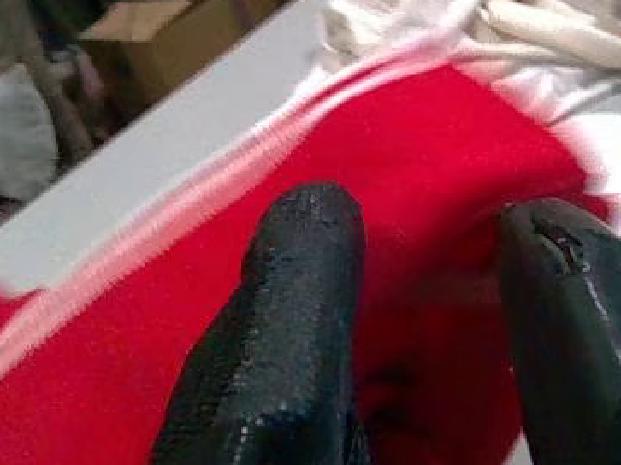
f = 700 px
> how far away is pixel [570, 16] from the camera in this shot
0.483 metres
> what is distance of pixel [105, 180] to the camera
0.637 metres
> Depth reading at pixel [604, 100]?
0.463 metres
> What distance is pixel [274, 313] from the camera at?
0.068 metres
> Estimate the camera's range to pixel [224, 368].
0.065 metres
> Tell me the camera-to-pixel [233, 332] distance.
0.069 metres
